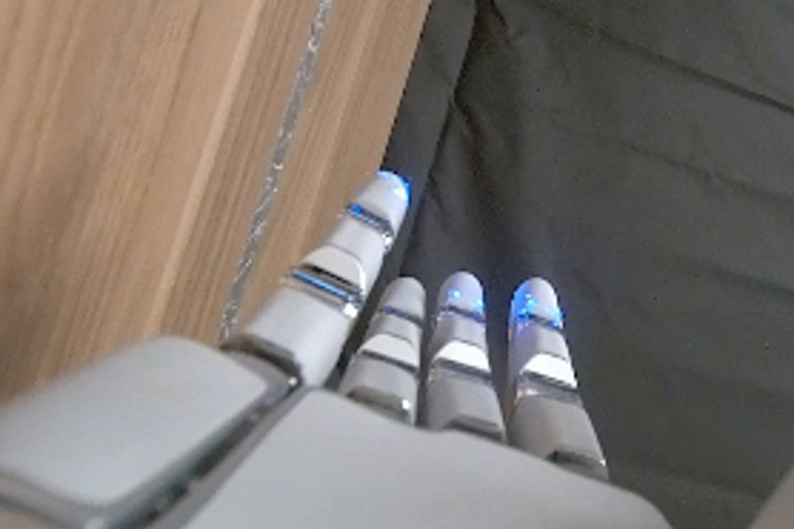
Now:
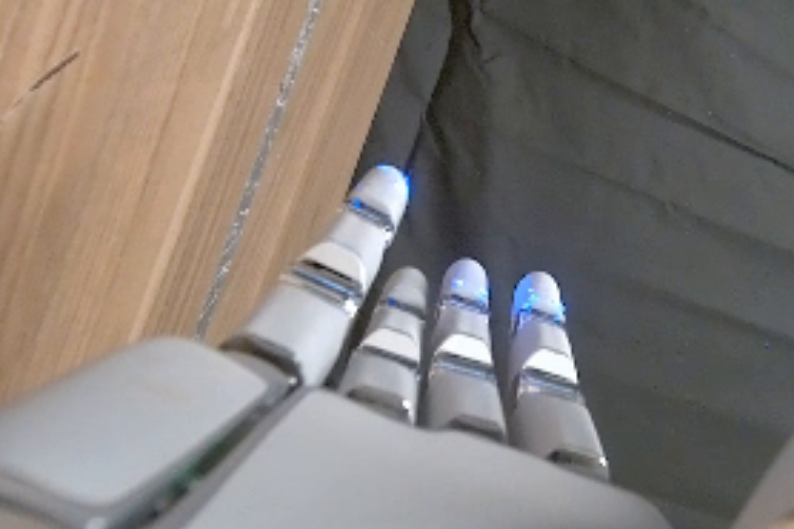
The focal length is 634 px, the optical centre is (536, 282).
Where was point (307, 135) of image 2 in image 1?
[338, 97]
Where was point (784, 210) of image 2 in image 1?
out of view
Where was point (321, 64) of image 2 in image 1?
[350, 17]
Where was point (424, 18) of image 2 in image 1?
out of view
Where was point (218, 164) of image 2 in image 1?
[250, 99]
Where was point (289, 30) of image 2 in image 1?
out of view
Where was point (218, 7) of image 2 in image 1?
out of view
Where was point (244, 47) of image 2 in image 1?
out of view
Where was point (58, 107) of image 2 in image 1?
out of view
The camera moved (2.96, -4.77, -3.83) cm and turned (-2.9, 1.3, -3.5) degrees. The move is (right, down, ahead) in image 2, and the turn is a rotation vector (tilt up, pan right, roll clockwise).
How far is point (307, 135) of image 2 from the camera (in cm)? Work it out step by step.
In image 1: (338, 97)
Lens distortion: small, but non-square pixels can throw off triangulation
Depth by eye ≈ 46.0 cm
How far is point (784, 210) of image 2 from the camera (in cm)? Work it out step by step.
In image 1: out of view, so can't triangulate
Depth by eye ≈ 70.9 cm
